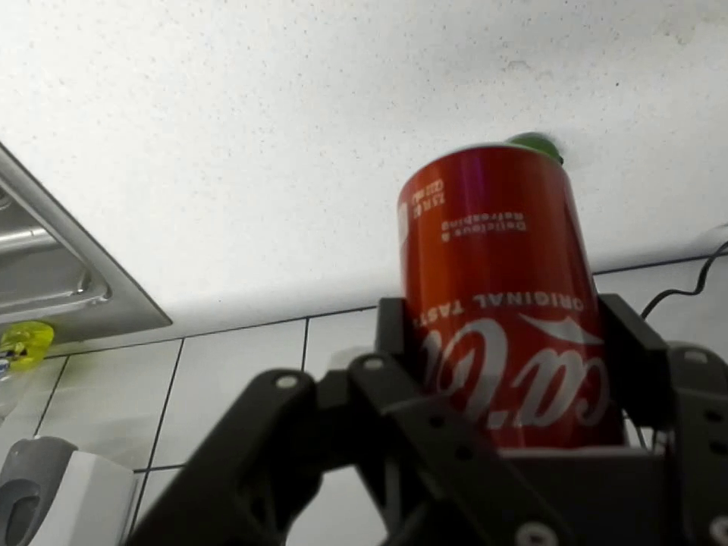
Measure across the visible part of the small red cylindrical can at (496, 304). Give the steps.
Real size ≈ 5.2 cm
Edges: (409, 321), (594, 286)
Apparent size = √((594 - 409)² + (321 - 286)²) = 188 px
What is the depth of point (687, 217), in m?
0.648
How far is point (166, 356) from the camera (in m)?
0.801
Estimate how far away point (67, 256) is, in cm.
76.8
